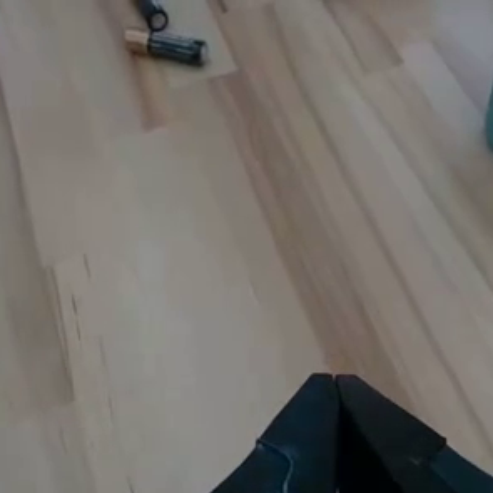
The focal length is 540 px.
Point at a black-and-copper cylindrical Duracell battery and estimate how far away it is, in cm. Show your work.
Location: (169, 47)
Endpoints: (126, 38), (208, 55)
Size in pixels = sqrt((208 - 126)^2 + (55 - 38)^2) = 84 px
Physical size ≈ 5.1 cm
Distance from the camera = focal length * physical size / size in pixels = 540 * 5.1 / 84 = 32.8 cm
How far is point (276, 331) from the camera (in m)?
0.251
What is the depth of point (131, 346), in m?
0.248
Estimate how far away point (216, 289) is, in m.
0.260
